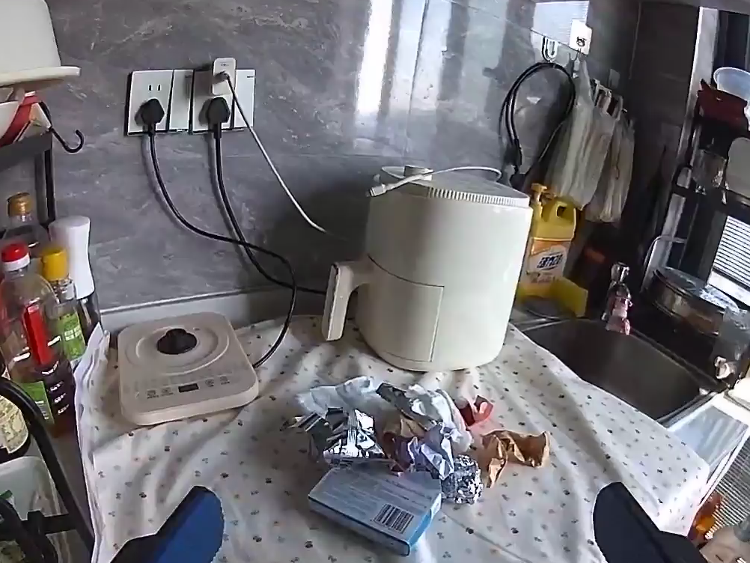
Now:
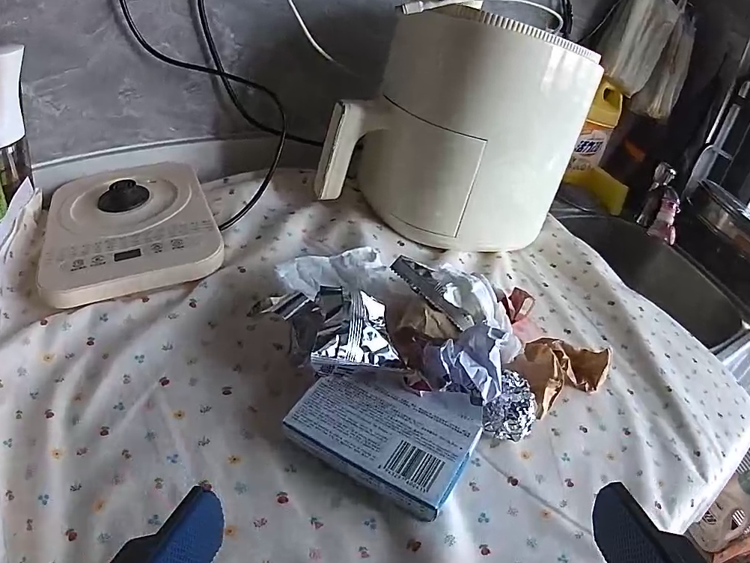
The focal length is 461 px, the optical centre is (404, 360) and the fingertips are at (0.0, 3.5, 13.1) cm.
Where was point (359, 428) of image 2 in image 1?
[357, 498]
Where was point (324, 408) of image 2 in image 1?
[334, 487]
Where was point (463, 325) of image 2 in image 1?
[428, 427]
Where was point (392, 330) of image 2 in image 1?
[379, 434]
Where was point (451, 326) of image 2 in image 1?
[420, 428]
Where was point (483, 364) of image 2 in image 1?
[439, 452]
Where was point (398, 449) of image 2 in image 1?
[383, 509]
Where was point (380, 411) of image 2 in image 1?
[372, 487]
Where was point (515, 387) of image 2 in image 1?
[465, 466]
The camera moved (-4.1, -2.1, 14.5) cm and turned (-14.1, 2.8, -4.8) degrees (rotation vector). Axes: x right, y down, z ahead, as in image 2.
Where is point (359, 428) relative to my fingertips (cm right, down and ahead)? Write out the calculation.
Same point in image 1: (357, 498)
Lens distortion: too large to triangulate
Depth by eye ≈ 26.3 cm
Right of the camera = (x − centre x) × depth ÷ focal length = (359 − 404) × 26.3 ÷ 461 = -2.6 cm
Down from the camera = (y − centre y) × depth ÷ focal length = (428 − 360) × 26.3 ÷ 461 = 3.9 cm
Offset = (right, down, depth) − fingertips = (-2.6, 3.9, 26.3) − (0.0, 3.5, 13.1) = (-2.6, 0.4, 13.2) cm
Between the fingers? no
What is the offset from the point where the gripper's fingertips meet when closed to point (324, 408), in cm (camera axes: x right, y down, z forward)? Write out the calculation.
Same point in image 1: (334, 487)
Lens distortion: too large to triangulate
Depth by eye ≈ 27.1 cm
Right of the camera = (x − centre x) × depth ÷ focal length = (324 − 404) × 27.1 ÷ 461 = -4.7 cm
Down from the camera = (y − centre y) × depth ÷ focal length = (408 − 360) × 27.1 ÷ 461 = 2.8 cm
Offset = (right, down, depth) − fingertips = (-4.7, 2.8, 27.1) − (0.0, 3.5, 13.1) = (-4.7, -0.7, 14.0) cm
Between the fingers? no
